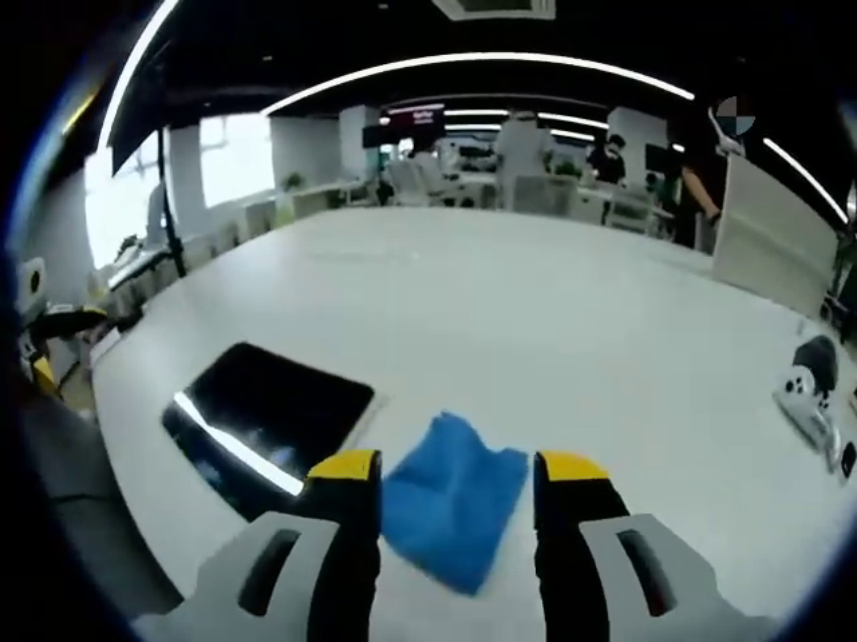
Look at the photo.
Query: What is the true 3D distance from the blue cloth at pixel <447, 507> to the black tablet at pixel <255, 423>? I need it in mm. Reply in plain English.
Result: Approximately 178mm.
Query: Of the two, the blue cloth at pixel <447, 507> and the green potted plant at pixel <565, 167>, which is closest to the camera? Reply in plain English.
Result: The blue cloth is nearer.
